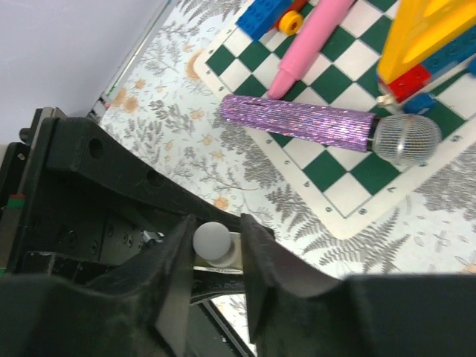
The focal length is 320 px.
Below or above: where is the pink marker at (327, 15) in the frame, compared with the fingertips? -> above
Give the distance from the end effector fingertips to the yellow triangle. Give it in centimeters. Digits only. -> 23.3
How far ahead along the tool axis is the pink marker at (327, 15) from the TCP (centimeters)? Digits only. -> 29.9
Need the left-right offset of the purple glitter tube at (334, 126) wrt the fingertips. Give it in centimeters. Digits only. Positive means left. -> -12.0
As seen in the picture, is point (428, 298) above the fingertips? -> nope
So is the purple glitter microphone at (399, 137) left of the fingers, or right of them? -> right
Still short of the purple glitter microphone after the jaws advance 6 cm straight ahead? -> yep
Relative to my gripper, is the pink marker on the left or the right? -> right
